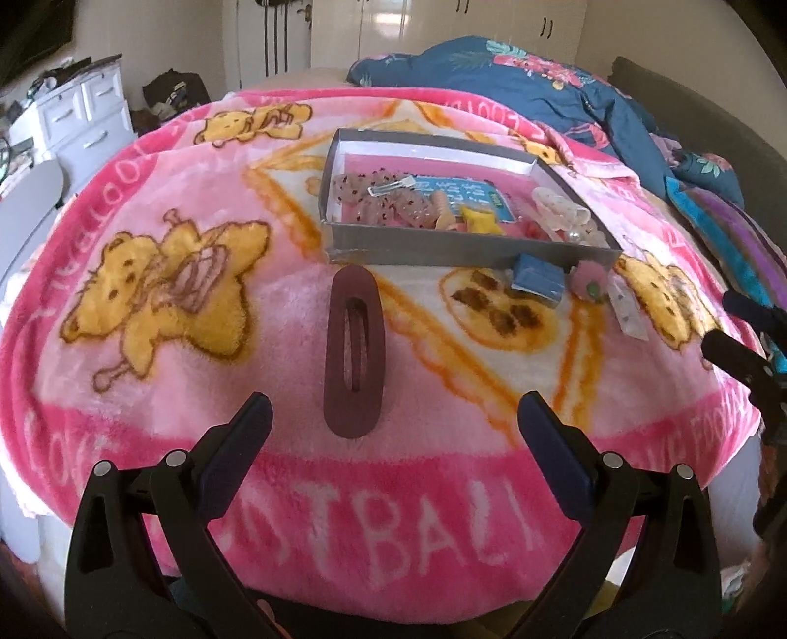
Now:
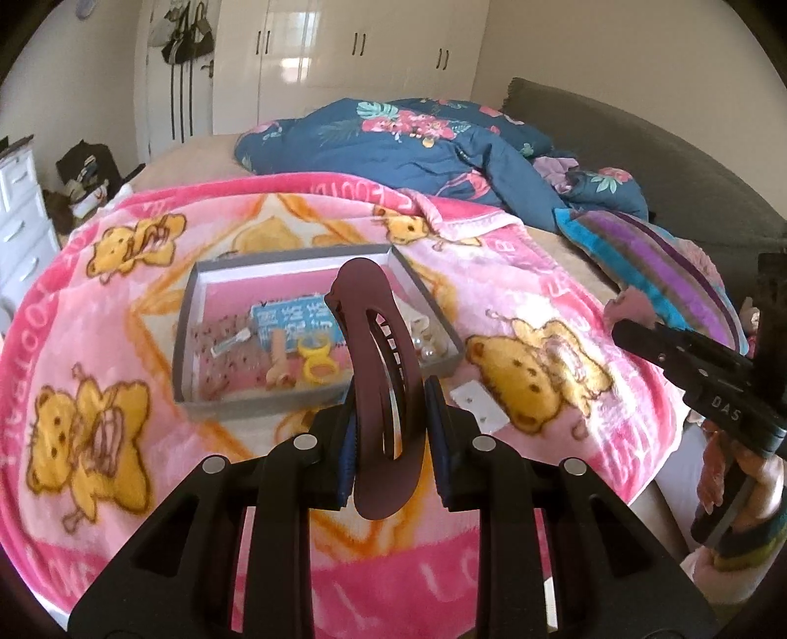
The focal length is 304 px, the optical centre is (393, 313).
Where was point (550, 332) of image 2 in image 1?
[673, 272]
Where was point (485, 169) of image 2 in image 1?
[607, 123]
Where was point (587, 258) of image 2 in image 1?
[691, 230]
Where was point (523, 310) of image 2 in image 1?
[651, 246]
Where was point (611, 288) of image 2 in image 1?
[711, 262]
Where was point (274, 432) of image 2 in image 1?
[438, 284]
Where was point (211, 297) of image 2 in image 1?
[351, 163]
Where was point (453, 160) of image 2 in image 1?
[578, 108]
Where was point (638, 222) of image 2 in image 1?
[738, 209]
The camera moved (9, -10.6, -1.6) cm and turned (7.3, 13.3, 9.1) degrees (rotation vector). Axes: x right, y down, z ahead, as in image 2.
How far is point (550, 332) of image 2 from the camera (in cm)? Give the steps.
In image 1: (673, 272)
Lens distortion: too large to triangulate
Estimated depth ≈ 42.6 cm
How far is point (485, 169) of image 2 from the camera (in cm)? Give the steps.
In image 1: (607, 123)
Lens distortion: too large to triangulate
Estimated depth ≈ 69.8 cm
